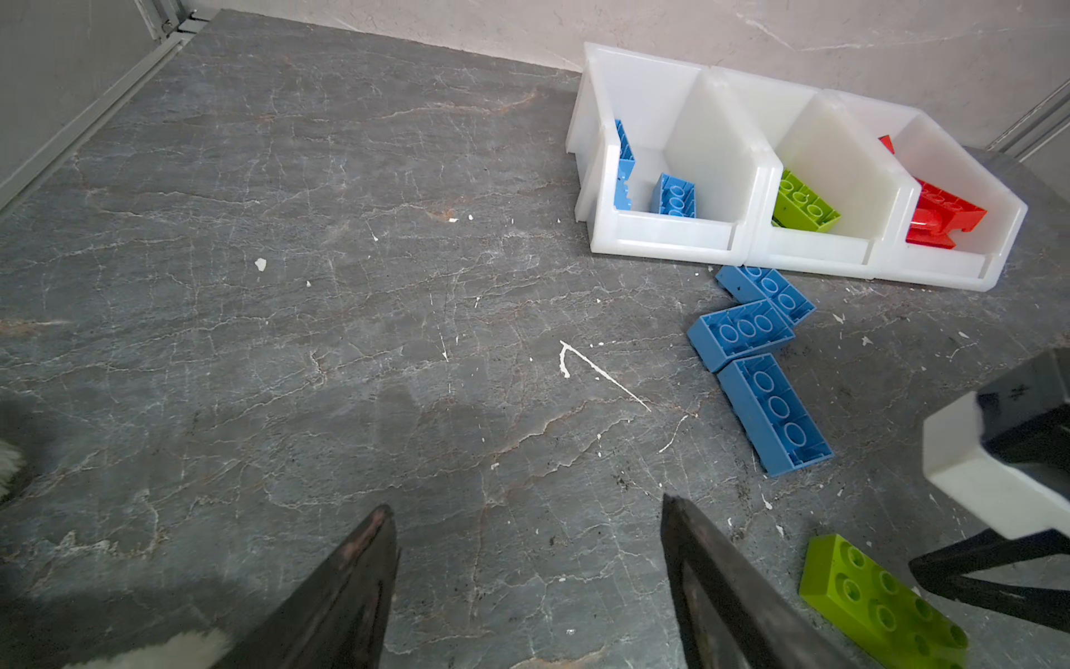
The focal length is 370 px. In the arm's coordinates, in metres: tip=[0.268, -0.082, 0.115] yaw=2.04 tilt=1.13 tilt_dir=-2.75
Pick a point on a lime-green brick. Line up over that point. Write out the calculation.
Lime-green brick: at (889, 621)
Going straight down, the gripper lands at: (495, 577)
Error right in the picture ~ 0.185 m
Error up in the picture ~ -0.016 m
Picture right, in the arm's axes = (cos(yaw), sin(yaw)) = (cos(2.04), sin(2.04)) = (-0.452, 0.892)
Picture up, in the arm's axes = (-sin(yaw), cos(yaw)) = (-0.892, -0.452)
Move = error right * picture right + error up * picture up = 0.185 * (-0.452, 0.892) + (-0.016) * (-0.892, -0.452) = (-0.069, 0.172) m
Goal = tip + move = (0.268, -0.082) + (-0.069, 0.172) = (0.199, 0.090) m
Length of the move = sqrt((-0.069)**2 + 0.172**2) = 0.185 m
Lined up already (within 0.02 m)? 0.185 >= 0.02, so no
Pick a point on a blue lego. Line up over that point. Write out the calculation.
Blue lego: at (786, 437)
Going straight down, the gripper lands at: (495, 577)
Error right in the picture ~ 0.162 m
Error up in the picture ~ 0.063 m
Picture right, in the arm's axes = (cos(yaw), sin(yaw)) = (cos(2.04), sin(2.04)) = (-0.452, 0.892)
Picture up, in the arm's axes = (-sin(yaw), cos(yaw)) = (-0.892, -0.452)
Move = error right * picture right + error up * picture up = 0.162 * (-0.452, 0.892) + 0.063 * (-0.892, -0.452) = (-0.129, 0.116) m
Goal = tip + move = (0.268, -0.082) + (-0.129, 0.116) = (0.139, 0.034) m
Length of the move = sqrt((-0.129)**2 + 0.116**2) = 0.173 m
Lined up already (within 0.02 m)? 0.173 >= 0.02, so no
